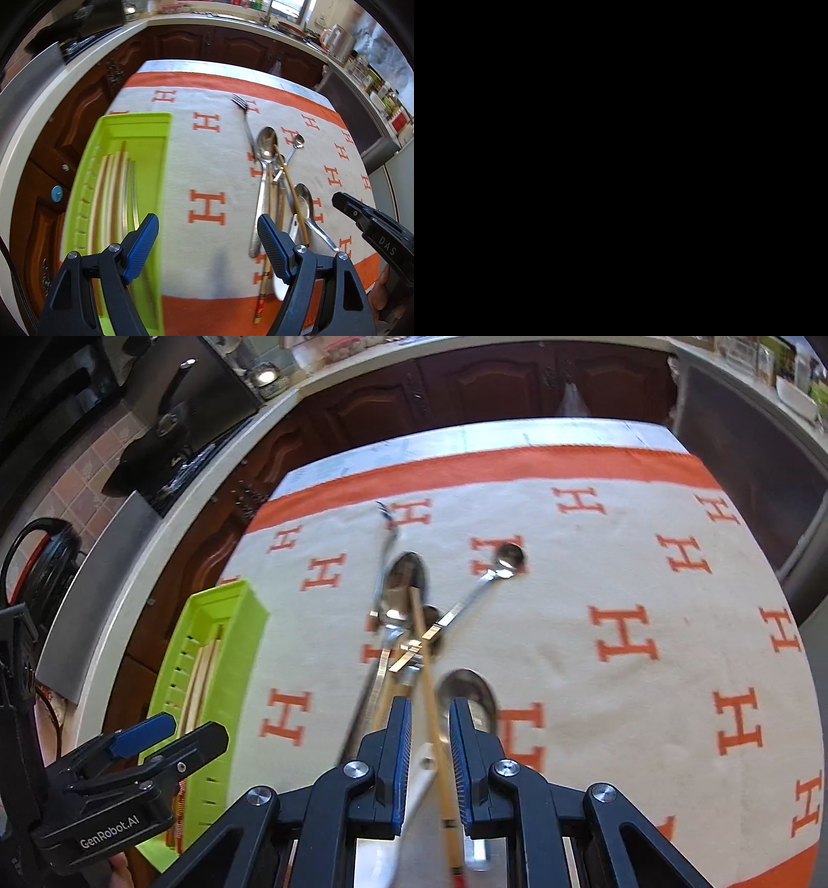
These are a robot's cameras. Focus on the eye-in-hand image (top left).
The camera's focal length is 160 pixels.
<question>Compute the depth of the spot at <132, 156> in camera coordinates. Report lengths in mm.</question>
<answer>The spot at <132, 156> sits about 222 millimeters away.</answer>
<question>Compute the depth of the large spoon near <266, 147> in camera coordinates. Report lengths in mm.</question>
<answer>The large spoon near <266, 147> sits about 240 millimeters away.</answer>
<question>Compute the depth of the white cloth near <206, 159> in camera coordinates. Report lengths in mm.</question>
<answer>The white cloth near <206, 159> sits about 236 millimeters away.</answer>
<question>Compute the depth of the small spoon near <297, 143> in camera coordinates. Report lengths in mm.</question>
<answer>The small spoon near <297, 143> sits about 270 millimeters away.</answer>
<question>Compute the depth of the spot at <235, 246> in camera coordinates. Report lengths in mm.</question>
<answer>The spot at <235, 246> sits about 184 millimeters away.</answer>
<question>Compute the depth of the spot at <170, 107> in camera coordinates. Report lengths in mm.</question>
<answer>The spot at <170, 107> sits about 280 millimeters away.</answer>
